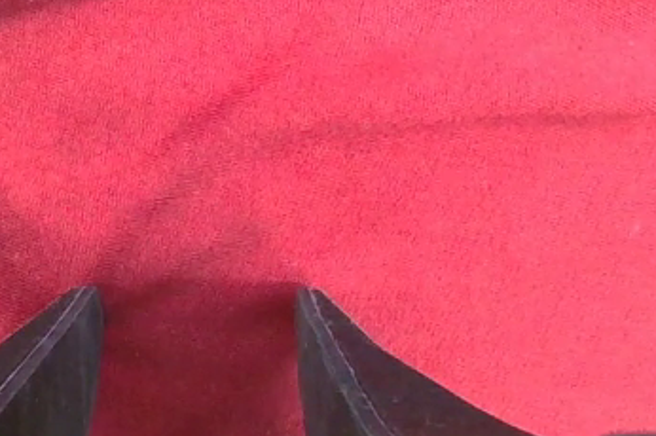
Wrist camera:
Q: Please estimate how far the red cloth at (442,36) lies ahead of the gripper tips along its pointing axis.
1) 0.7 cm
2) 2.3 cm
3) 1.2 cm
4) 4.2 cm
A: 4)
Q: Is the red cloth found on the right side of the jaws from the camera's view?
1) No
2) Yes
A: 2)
